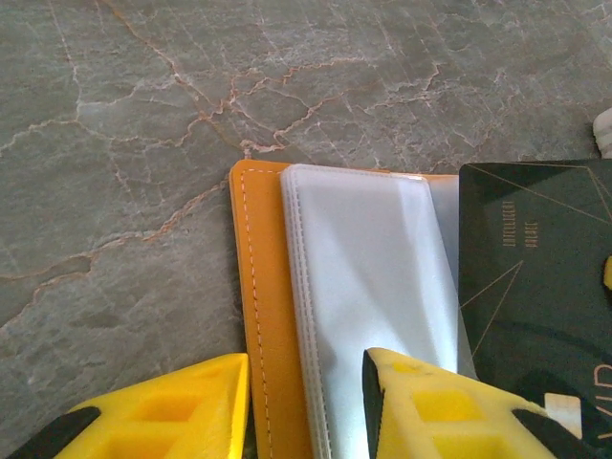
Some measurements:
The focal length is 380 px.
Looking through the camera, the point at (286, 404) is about 4 inches away.
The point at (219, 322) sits 4 inches from the camera.
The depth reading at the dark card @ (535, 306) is 4 inches.
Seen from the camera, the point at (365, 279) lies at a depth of 4 inches.
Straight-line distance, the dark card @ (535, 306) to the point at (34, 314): 5 inches.
